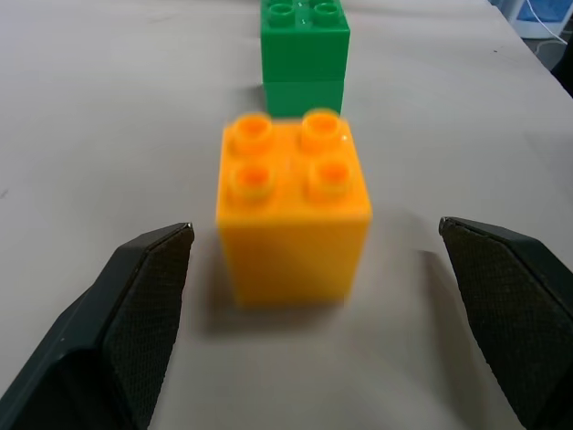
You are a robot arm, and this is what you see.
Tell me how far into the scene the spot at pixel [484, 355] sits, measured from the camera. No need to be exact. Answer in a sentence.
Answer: The camera is 79 millimeters from the spot at pixel [484, 355].
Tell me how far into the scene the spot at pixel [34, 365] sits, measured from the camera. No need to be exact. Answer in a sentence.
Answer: The camera is 54 millimeters from the spot at pixel [34, 365].
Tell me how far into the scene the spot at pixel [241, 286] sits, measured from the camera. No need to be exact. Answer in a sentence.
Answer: The camera is 86 millimeters from the spot at pixel [241, 286].
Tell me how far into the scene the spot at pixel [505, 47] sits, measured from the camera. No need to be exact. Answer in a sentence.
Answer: The camera is 191 millimeters from the spot at pixel [505, 47].
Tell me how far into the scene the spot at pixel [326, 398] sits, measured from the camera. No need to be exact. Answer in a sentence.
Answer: The camera is 80 millimeters from the spot at pixel [326, 398].
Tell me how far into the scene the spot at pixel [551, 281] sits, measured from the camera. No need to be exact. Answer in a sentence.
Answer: The camera is 62 millimeters from the spot at pixel [551, 281].
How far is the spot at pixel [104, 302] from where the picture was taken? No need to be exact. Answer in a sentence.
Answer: It's 60 millimeters away.
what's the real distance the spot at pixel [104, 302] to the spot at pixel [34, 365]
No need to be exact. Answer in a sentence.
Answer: It's about 13 millimeters.
